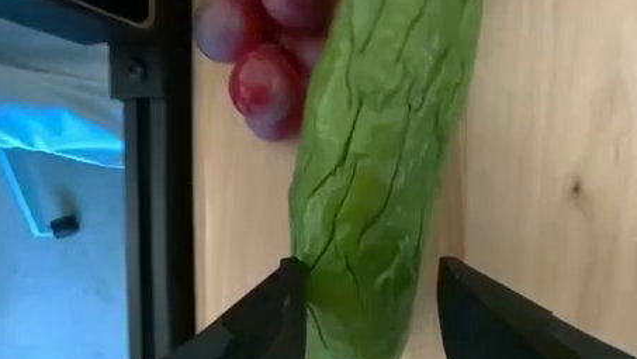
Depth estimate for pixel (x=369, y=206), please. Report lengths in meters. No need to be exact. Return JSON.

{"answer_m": 0.10}

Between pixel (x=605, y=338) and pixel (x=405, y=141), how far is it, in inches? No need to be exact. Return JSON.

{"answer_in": 3}

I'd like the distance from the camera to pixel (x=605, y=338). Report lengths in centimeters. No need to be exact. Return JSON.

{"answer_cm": 12}

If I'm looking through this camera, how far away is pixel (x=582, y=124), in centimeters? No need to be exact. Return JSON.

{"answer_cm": 12}

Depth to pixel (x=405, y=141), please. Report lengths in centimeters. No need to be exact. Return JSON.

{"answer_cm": 10}

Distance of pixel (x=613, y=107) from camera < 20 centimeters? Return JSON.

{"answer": true}

